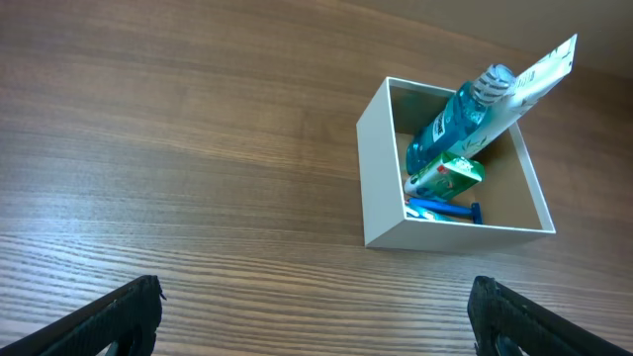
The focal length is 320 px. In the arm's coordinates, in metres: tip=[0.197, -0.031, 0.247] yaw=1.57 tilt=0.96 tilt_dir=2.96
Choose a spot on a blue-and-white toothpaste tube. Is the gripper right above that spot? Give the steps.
Blue-and-white toothpaste tube: pixel (544, 74)
Going straight down, the gripper lands at: (249, 329)
Gap right in the image ≈ 0.261 m
Gap up in the image ≈ 0.232 m
Image right, in the arm's axes = (cos(yaw), sin(yaw)) = (cos(1.57), sin(1.57)) = (0.001, 1.000)
Image up, in the arm's axes = (-sin(yaw), cos(yaw)) = (-1.000, 0.001)
Move = gap right × image right + gap up × image up = 0.261 × (0.001, 1.000) + 0.232 × (-1.000, 0.001) = (-0.232, 0.261) m
Goal = tip + move = (0.197, -0.031) + (-0.232, 0.261) = (-0.035, 0.230) m
Distance to move = √((-0.232)² + 0.261²) = 0.349 m
Lined up (within 0.02 m)? 0.349 ≥ 0.02, so no
